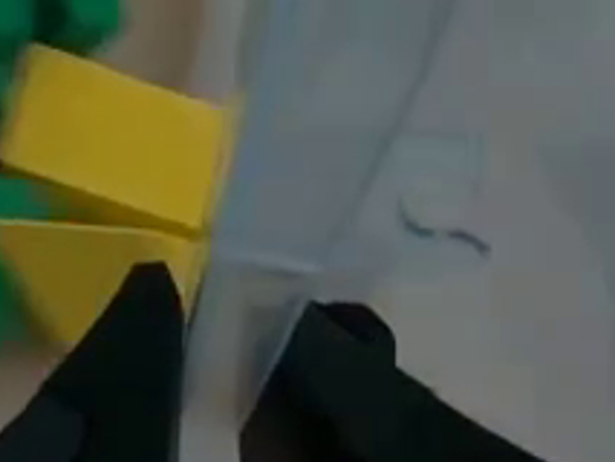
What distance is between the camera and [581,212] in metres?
0.253

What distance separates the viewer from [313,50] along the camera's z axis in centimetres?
24.6

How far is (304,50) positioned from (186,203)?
0.238ft

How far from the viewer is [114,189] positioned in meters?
0.183

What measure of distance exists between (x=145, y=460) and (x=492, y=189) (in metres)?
0.192

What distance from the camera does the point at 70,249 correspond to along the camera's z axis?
0.546ft

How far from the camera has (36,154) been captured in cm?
17.6

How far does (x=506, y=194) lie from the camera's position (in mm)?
247

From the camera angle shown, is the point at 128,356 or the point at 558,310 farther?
the point at 558,310

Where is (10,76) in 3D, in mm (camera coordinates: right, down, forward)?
(-59, -31, 177)

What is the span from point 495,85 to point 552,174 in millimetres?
27

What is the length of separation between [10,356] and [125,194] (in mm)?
42

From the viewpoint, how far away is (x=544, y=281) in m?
0.240

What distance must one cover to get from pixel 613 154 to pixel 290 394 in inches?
7.84

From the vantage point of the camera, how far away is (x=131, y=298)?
9.6 cm

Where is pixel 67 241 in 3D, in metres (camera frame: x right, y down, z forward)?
(-0.043, 0.002, 0.165)

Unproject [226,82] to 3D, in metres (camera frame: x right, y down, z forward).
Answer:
(-0.021, -0.037, 0.233)

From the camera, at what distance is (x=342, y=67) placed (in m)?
0.246

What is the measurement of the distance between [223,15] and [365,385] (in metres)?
0.180
